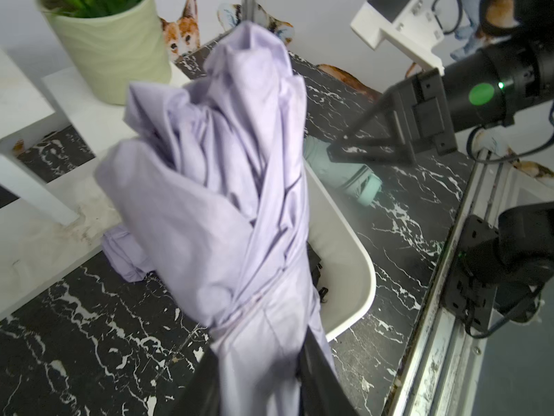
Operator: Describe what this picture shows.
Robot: A bundle of lavender fabric is held up close to the camera above a black marble-patterned surface, with a white bin, a green pot with a plant and a black robot arm nearby.
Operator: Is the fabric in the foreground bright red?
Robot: No, it's light purple.
Operator: The white stand at [12, 258] is how far from the spot at [541, 250]? Measure in cm. Digits only.
Robot: 71.3
Operator: depth from camera for the spot at [176, 131]
Measure in cm. Digits only.
Robot: 6.9
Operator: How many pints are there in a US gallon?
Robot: Eight pints
Operator: For this image, determine the depth of the point at [214, 186]. Measure in cm. Digits only.
Robot: 7.0
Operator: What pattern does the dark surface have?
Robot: It is black with white, marble-like veins.
